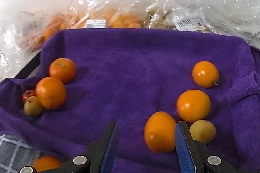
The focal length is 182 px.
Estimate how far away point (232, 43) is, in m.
0.231
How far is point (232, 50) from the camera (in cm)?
23.1
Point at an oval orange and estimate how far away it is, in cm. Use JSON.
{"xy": [160, 132], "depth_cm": 15.1}
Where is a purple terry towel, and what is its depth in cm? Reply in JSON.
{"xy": [143, 68], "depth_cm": 25.4}
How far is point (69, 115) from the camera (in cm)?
20.6
